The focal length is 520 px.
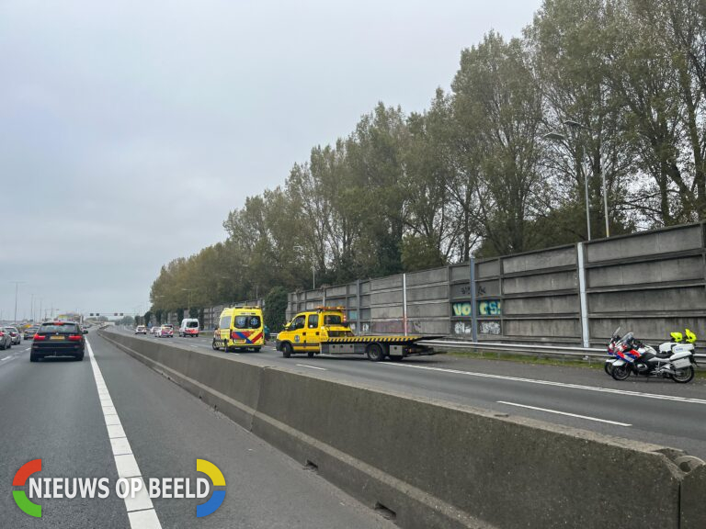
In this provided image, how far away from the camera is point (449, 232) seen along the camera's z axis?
4631 cm

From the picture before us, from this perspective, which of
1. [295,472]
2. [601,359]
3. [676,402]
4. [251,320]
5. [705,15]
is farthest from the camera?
[251,320]

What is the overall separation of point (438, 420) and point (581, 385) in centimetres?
1055

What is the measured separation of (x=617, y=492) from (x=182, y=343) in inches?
1583

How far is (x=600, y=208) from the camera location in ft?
96.4

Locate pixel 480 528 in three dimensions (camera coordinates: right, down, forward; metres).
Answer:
(0.78, 1.61, 3.18)

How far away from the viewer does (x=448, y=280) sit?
25906 millimetres

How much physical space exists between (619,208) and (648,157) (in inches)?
141

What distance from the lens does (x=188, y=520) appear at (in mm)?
4359

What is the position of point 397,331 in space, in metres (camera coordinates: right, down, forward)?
(2.52, 3.77, 29.55)

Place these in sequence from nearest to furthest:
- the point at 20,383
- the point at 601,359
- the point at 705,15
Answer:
the point at 20,383, the point at 601,359, the point at 705,15

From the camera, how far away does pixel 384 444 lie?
4473mm

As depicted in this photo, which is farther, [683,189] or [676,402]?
[683,189]

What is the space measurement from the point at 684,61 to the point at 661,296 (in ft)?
43.8

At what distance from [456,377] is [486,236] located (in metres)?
23.9

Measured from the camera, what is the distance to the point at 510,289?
22.2 m

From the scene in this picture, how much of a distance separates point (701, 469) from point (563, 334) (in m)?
18.5

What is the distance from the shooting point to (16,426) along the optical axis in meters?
8.22

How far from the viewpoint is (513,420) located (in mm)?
3291

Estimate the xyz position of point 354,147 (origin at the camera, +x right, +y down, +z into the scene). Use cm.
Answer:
(13, -1115, 4969)

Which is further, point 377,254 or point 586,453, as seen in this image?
point 377,254

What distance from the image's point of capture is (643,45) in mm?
24656

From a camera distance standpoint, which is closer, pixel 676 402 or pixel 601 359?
pixel 676 402
